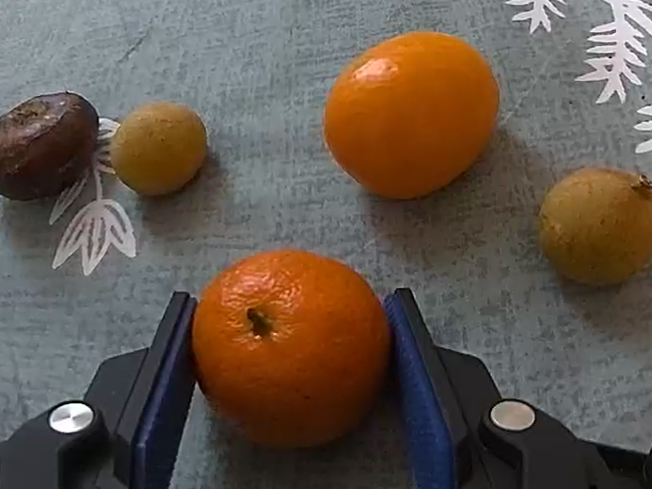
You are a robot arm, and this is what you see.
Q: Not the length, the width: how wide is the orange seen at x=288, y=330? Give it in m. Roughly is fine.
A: 0.04
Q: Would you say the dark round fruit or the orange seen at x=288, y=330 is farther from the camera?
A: dark round fruit
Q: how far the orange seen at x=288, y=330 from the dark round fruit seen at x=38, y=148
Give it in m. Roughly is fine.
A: 0.11
